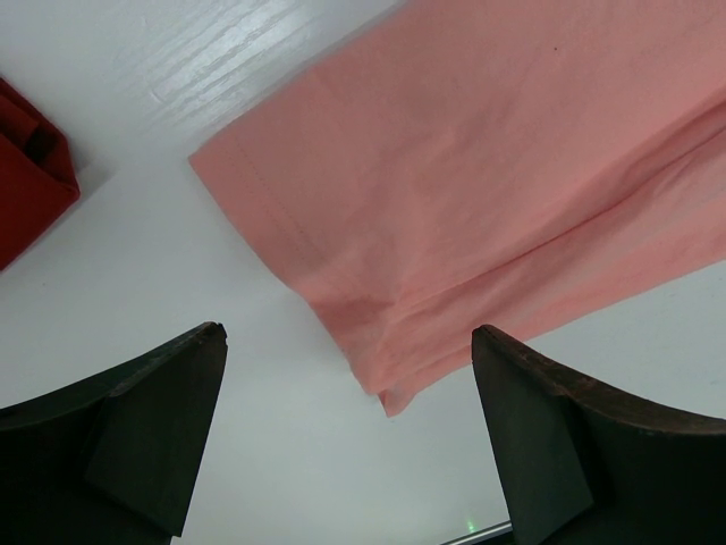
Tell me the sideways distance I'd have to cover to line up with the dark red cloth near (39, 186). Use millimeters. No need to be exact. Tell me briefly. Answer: About 125 mm to the left.
